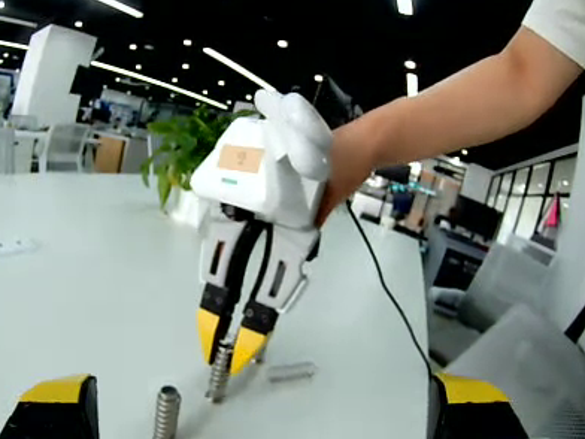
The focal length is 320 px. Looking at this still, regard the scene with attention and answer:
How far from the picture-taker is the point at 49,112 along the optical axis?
422.0 centimetres

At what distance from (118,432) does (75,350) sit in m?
0.103

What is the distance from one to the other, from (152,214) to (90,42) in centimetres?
619.6

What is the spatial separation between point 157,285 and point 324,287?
1.039 ft

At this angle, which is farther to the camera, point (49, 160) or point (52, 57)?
point (52, 57)

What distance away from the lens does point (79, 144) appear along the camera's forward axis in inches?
104.60

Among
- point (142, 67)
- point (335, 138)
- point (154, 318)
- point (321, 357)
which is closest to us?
point (335, 138)

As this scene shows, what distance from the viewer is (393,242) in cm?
135.0

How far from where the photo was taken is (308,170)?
16.3 cm

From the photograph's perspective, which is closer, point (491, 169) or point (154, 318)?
point (154, 318)

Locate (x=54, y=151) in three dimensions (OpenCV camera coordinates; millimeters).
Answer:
(-2270, -722, 2374)

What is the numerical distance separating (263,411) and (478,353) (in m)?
0.271

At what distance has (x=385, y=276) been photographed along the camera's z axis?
793 millimetres

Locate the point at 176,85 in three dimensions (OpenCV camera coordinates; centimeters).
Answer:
(-224.2, -274.4, 565.6)

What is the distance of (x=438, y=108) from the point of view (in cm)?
23.6

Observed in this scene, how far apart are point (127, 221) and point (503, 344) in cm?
71.3

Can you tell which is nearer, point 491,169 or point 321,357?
point 321,357

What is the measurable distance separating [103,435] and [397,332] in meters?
0.455

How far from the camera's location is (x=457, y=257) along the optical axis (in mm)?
2471

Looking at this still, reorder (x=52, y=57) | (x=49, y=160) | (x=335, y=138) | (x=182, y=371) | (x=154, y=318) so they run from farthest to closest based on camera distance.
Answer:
(x=52, y=57)
(x=49, y=160)
(x=154, y=318)
(x=182, y=371)
(x=335, y=138)

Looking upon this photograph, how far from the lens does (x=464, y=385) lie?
8.8 cm

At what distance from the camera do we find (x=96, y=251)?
437mm

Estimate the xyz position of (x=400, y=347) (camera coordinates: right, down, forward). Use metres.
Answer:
(0.171, 0.191, 0.437)
